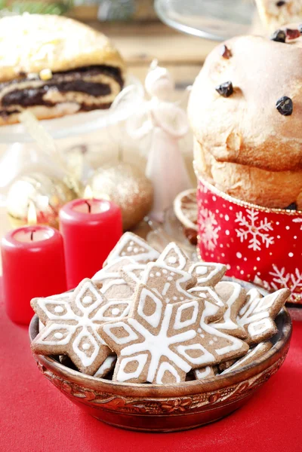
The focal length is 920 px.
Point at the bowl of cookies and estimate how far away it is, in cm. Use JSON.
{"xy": [158, 339], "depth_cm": 59.9}
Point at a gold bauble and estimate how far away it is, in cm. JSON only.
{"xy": [39, 197], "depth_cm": 85.4}
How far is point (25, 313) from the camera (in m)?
0.75
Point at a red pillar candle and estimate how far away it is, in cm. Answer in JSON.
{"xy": [88, 236], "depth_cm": 77.5}
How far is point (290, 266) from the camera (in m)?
0.72
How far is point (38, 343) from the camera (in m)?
0.60
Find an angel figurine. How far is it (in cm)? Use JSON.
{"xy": [162, 140], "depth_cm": 93.2}
